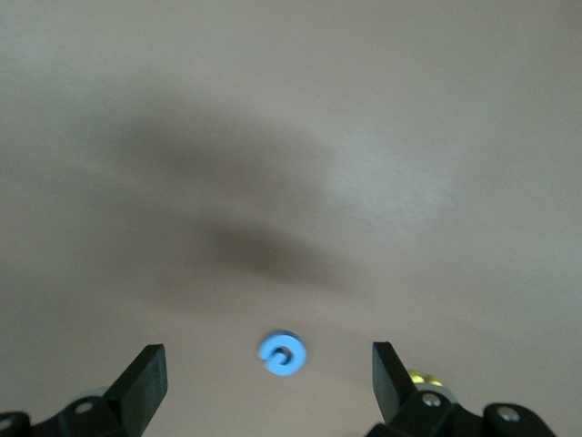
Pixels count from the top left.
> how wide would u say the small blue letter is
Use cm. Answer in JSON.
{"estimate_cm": 3.4}
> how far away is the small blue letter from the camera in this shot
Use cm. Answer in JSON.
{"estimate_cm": 25.8}
